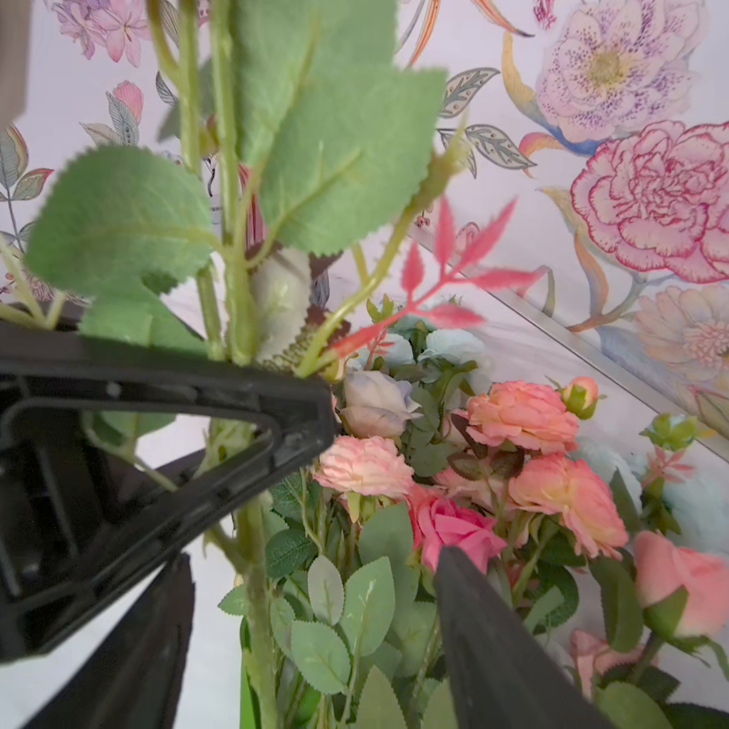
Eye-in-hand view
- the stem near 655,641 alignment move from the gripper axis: 8 in right, 7 in down.
